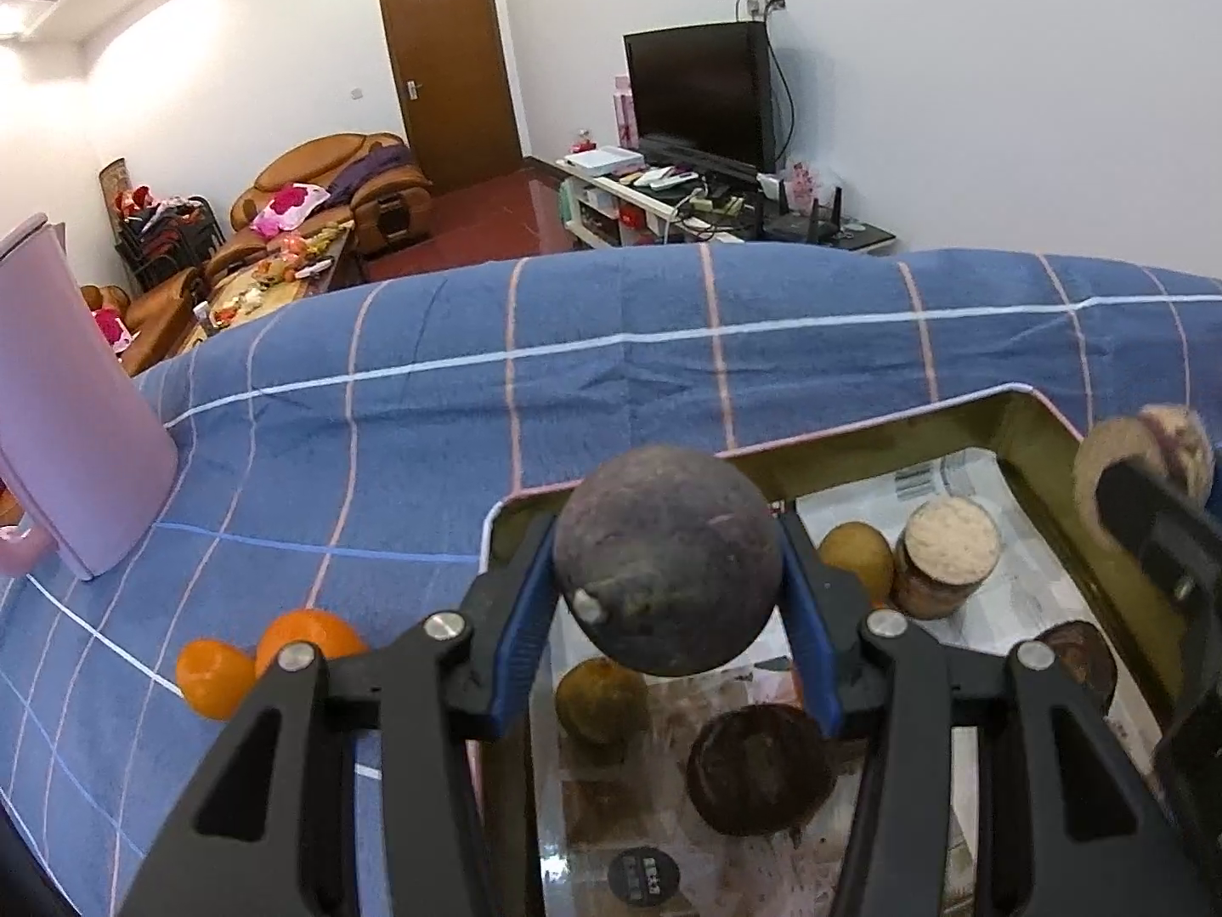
the dark purple round fruit seen at [668, 562] grip opening: 4.1 cm.
estimated 3D distance, the dark purple round fruit seen at [668, 562] to the blue checked cloth seen at [351, 435]: 21.1 cm.
